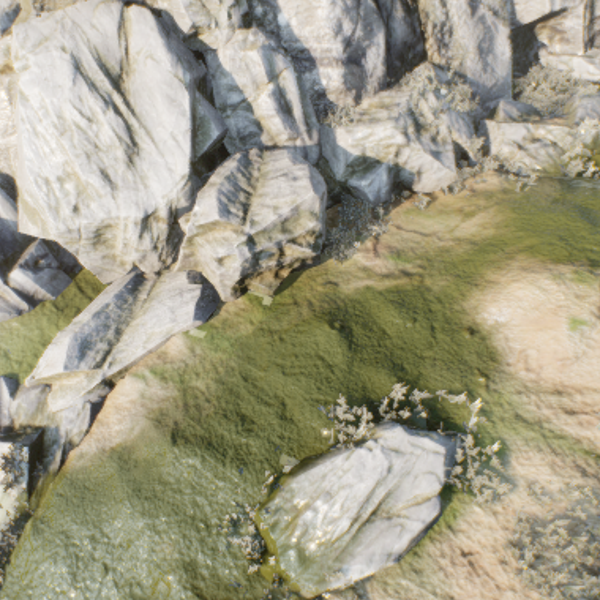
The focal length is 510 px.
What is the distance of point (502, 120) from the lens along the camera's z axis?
15.5 m

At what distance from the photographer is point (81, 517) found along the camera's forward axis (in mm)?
9949

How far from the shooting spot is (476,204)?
45.4ft

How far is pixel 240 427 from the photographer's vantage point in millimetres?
10628

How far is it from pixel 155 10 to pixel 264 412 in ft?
34.6

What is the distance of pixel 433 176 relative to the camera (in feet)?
46.2

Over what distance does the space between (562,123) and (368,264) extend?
23.5ft

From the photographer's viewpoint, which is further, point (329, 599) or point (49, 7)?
point (49, 7)

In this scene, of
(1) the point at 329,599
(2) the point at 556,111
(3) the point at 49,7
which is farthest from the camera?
(2) the point at 556,111

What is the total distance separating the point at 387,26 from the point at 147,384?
11635 millimetres

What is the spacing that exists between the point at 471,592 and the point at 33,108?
44.4ft

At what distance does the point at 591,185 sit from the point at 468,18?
20.3 ft

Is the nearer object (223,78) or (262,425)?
(262,425)

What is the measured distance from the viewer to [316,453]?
10.3 m

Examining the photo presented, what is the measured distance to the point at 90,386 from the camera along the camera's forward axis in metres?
11.7

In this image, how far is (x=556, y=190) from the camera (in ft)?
44.5

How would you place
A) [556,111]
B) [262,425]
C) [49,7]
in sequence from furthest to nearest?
[556,111], [49,7], [262,425]

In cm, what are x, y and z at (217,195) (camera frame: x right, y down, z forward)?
(-197, -245, 1148)

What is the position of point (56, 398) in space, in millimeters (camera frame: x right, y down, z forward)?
(-5963, 2402, 11658)

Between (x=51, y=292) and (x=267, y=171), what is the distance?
6.72m

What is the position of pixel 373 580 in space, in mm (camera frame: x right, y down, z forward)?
(1168, 4752, 9065)

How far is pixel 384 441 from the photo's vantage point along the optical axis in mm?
10024

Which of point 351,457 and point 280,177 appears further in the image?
point 280,177
